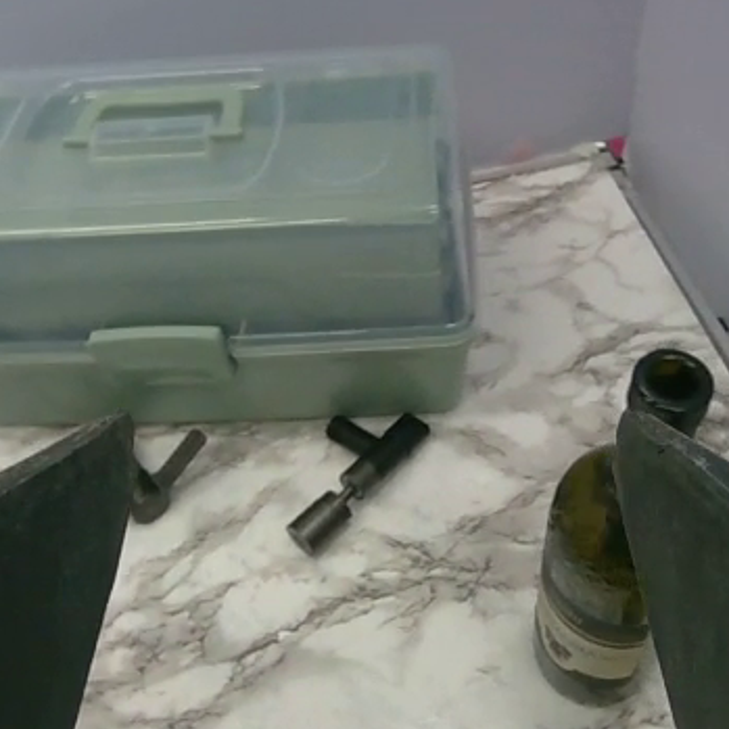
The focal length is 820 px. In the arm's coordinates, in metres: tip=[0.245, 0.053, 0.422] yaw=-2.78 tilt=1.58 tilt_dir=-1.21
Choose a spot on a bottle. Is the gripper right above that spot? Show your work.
Bottle: at (590, 638)
Spot straight below the gripper: below the image
Gap right in the image ≈ 0.076 m
Gap up in the image ≈ 0.066 m
Image right, in the arm's axes = (cos(yaw), sin(yaw)) = (cos(-2.78), sin(-2.78)) = (-0.935, -0.354)
Image up, in the arm's axes = (-sin(yaw), cos(yaw)) = (0.354, -0.935)
Move = gap right · image right + gap up · image up = 0.076 · (-0.935, -0.354) + 0.066 · (0.354, -0.935) = (-0.048, -0.089) m
Target = tip + move = (0.245, 0.053) + (-0.048, -0.089) = (0.197, -0.036) m
Length of the move = √((-0.048)² + (-0.089)²) = 0.101 m
Lined up (within 0.02 m)? 0.101 ≥ 0.02, so no
